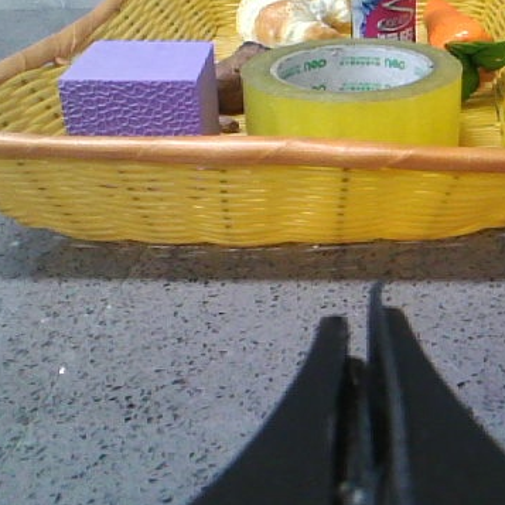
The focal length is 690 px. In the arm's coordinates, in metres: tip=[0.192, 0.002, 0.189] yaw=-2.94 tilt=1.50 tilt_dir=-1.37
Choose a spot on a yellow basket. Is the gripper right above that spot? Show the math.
Yellow basket: at (258, 186)
Where the gripper would land: below the image
Gap right in the image ≈ -0.041 m
Gap up in the image ≈ 0.147 m
Image right, in the arm's axes = (cos(yaw), sin(yaw)) = (cos(-2.94), sin(-2.94)) = (-0.980, -0.200)
Image up, in the arm's axes = (-sin(yaw), cos(yaw)) = (0.200, -0.980)
Move = gap right × image right + gap up × image up = -0.041 × (-0.980, -0.200) + 0.147 × (0.200, -0.980) = (0.070, -0.136) m
New position = tip + move = (0.192, 0.002) + (0.070, -0.136) = (0.262, -0.134) m
Distance to move = √(0.070² + (-0.136)²) = 0.153 m
Lined up (within 0.02 m)? 0.153 ≥ 0.02, so no
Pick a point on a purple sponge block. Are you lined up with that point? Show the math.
Purple sponge block: at (139, 88)
Where the gripper would land: below the image
Gap right in the image ≈ -0.098 m
Gap up in the image ≈ 0.204 m
Image right, in the arm's axes = (cos(yaw), sin(yaw)) = (cos(-2.94), sin(-2.94)) = (-0.980, -0.200)
Image up, in the arm's axes = (-sin(yaw), cos(yaw)) = (0.200, -0.980)
Move = gap right × image right + gap up × image up = -0.098 × (-0.980, -0.200) + 0.204 × (0.200, -0.980) = (0.137, -0.180) m
New position = tip + move = (0.192, 0.002) + (0.137, -0.180) = (0.329, -0.178) m
Distance to move = √(0.137² + (-0.180)²) = 0.226 m
Lined up (within 0.02 m)? 0.226 ≥ 0.02, so no
